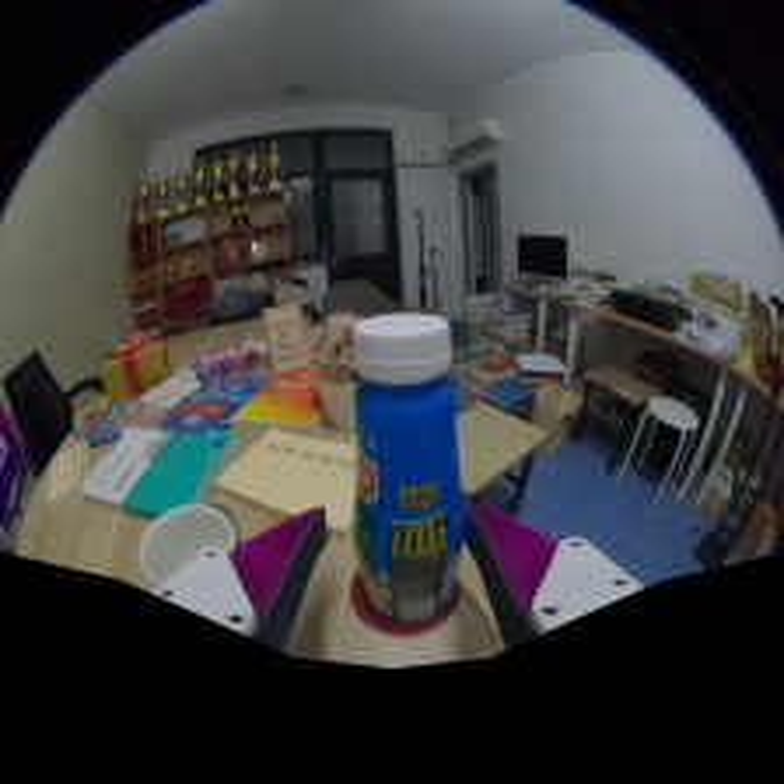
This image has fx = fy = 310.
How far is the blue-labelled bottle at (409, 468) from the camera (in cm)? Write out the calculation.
True span ~ 3.9 cm
Edge pixels: (362, 468), (456, 468)
Span in pixels = 456 - 362 = 94 px
Depth = focal length * true span / span in pixels = 310 * 3.9 / 94 = 12.9 cm
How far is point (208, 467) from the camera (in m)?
0.34
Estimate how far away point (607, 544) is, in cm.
91.1
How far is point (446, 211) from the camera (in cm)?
334.1
